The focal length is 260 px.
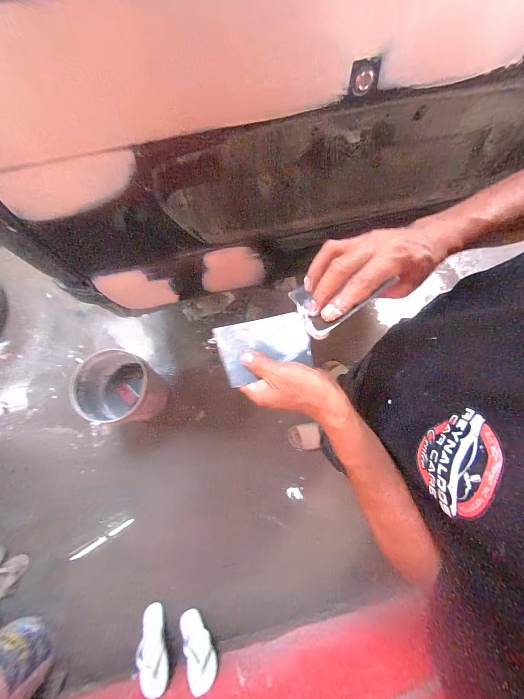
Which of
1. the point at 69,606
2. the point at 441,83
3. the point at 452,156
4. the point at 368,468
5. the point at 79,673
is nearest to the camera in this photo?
the point at 368,468

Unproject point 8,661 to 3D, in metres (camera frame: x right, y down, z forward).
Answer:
(-0.887, 1.088, 0.925)

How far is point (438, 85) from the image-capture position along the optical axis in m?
0.466

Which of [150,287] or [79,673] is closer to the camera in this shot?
[150,287]

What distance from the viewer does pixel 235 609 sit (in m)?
1.146

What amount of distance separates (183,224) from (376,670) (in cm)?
139.5

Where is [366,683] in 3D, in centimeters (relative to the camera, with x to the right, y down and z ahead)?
(31.5, 100.5, 79.7)

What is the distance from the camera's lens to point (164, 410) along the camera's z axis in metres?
1.289

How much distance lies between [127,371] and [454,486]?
1.293 metres

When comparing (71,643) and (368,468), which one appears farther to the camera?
(71,643)

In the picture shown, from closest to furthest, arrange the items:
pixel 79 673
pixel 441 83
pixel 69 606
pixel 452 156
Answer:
1. pixel 441 83
2. pixel 452 156
3. pixel 79 673
4. pixel 69 606

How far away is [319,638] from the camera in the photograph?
1007 millimetres

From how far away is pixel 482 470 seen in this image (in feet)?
0.592

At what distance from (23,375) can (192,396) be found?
90.7cm

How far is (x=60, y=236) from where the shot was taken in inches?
22.24

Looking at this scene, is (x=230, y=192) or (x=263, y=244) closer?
(x=230, y=192)

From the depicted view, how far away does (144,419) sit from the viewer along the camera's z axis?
1.250 m

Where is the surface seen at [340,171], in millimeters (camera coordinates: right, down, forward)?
(174, -396, 588)

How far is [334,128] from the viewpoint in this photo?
494mm

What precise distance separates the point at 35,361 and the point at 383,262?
5.841 feet

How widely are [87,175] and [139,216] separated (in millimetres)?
110

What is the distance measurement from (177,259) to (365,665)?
4.510 feet

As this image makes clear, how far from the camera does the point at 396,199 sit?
693 mm
